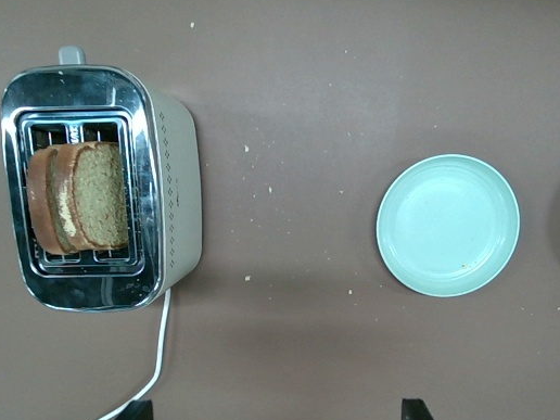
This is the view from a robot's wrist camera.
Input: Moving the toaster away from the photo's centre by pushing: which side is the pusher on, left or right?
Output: right
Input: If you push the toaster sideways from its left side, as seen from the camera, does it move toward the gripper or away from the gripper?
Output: toward the gripper
